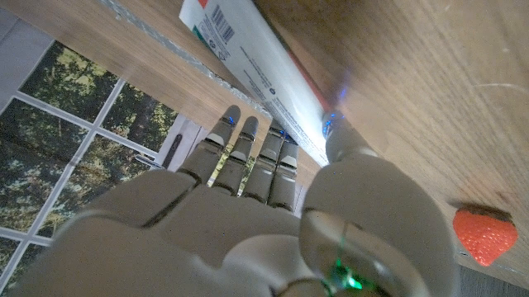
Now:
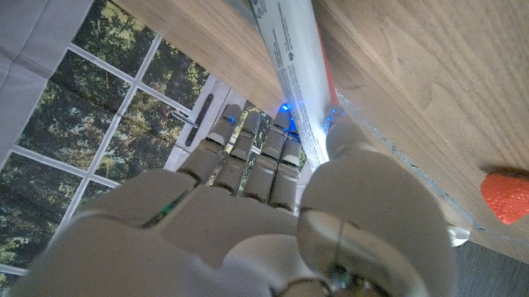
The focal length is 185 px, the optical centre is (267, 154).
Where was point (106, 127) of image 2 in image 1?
[55, 179]
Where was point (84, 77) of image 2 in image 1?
[32, 126]
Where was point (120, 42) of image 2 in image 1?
[77, 88]
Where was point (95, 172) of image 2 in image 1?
[38, 233]
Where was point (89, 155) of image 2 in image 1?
[31, 213]
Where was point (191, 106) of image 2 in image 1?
[157, 148]
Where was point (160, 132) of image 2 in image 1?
[122, 179]
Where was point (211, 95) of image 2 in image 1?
[179, 135]
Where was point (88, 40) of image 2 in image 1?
[40, 87]
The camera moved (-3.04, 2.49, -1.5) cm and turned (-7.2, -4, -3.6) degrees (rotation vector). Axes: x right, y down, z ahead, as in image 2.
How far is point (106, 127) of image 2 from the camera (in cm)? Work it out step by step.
Same point in image 1: (55, 179)
Lens distortion: small
With the camera's turn undone = (55, 179) rotated by (7.2, 4, 3.6) degrees = (83, 143)
Shift in x = 83 - 106 = -23 px
Pixels from centre = 83 - 267 = -184 px
Depth = (focal length * move right - pixels from centre * move ahead) / shift = (185 * (-3.04) - (-184) * (-1.5)) / (-23) = (-562.4 - 276) / (-23) = -838.4 / (-23) = 36.5 cm
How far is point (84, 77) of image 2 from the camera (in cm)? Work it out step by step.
Same point in image 1: (32, 126)
Lens distortion: small, but non-square pixels can throw off triangulation
Estimated depth ~ 35.4 cm
